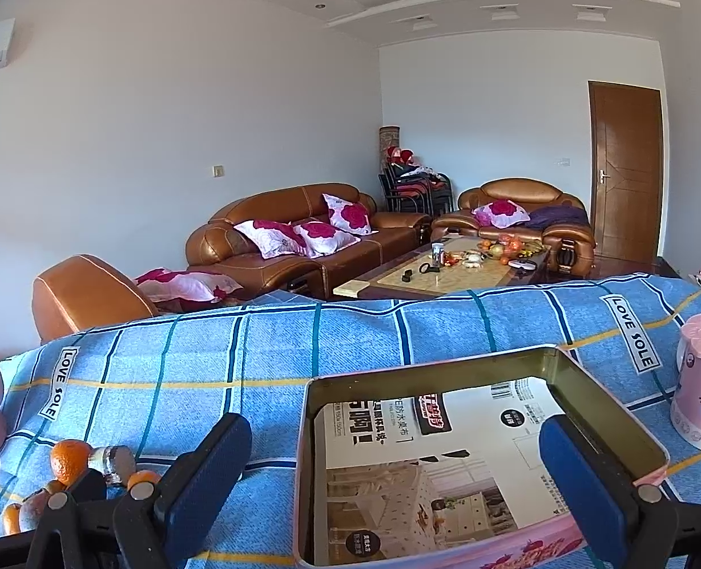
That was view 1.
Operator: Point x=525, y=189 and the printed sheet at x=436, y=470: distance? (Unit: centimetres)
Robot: 375.9 centimeters
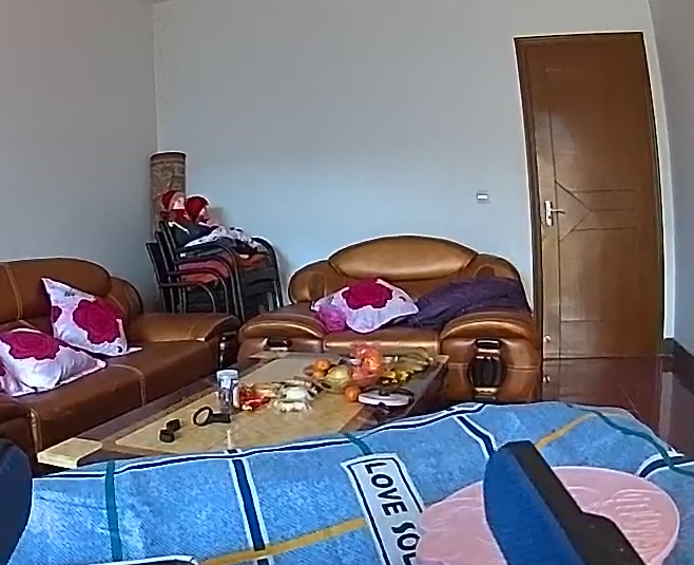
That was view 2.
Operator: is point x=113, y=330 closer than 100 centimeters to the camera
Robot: Nope
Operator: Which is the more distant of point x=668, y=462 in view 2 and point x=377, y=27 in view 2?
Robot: Point x=377, y=27 in view 2
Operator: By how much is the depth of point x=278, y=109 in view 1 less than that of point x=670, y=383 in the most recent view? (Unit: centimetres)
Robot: 50.1 centimeters
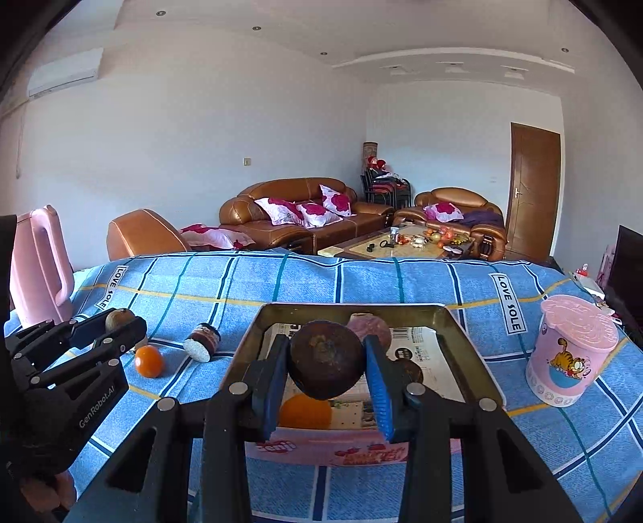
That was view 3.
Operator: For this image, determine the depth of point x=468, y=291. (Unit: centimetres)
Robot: 28.5 centimeters
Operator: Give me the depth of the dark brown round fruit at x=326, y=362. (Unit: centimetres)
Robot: 10.0 centimeters
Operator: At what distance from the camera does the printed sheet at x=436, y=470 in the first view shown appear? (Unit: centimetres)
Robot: 20.2 centimeters
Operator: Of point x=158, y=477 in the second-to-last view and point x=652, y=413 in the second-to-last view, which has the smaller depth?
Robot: Point x=158, y=477 in the second-to-last view
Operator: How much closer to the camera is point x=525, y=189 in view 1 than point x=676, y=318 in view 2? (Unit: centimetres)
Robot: 63.2 centimeters
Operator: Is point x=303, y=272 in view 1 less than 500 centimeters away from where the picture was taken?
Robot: Yep
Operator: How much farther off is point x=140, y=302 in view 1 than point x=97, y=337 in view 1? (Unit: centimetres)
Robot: 62.4 centimeters
